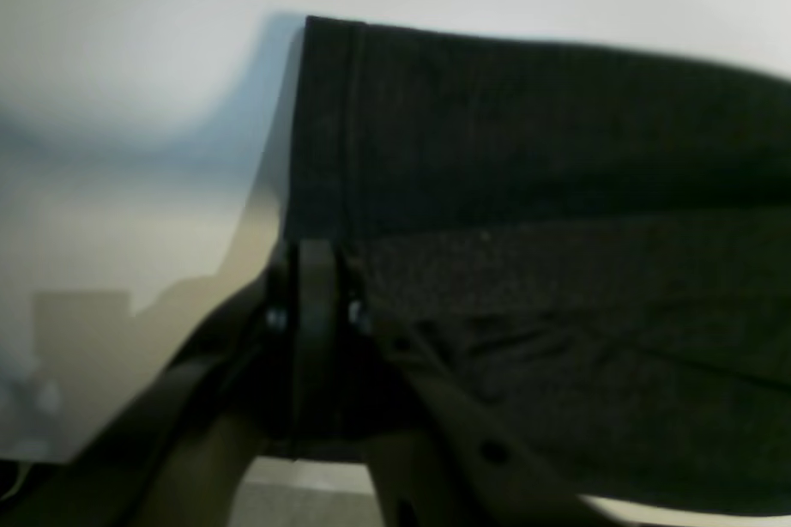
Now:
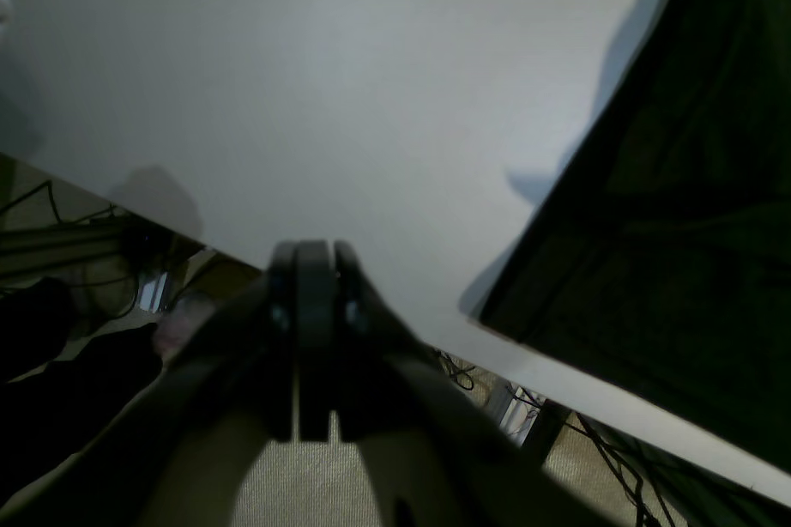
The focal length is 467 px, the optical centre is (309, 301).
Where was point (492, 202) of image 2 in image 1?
hidden
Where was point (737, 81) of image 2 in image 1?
[386, 188]
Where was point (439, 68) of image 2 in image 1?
[123, 243]
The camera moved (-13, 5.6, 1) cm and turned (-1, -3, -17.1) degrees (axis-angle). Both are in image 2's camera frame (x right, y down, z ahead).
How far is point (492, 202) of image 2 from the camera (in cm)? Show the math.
Match in image 1: hidden, so can't triangulate
Depth: about 23.0 cm
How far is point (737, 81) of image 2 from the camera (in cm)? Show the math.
Match in image 1: (386, 188)
Lens distortion: too large to triangulate
Depth: about 20.4 cm
